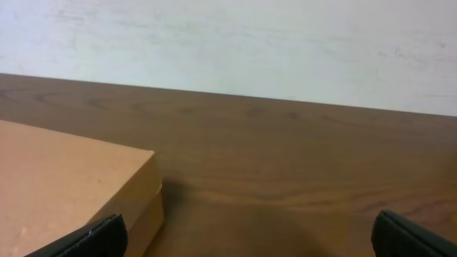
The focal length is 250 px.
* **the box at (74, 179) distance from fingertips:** 6.7 inches
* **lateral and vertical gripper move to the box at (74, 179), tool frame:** left: 5.4 inches, then down: 1.6 inches
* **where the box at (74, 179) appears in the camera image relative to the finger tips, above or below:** above
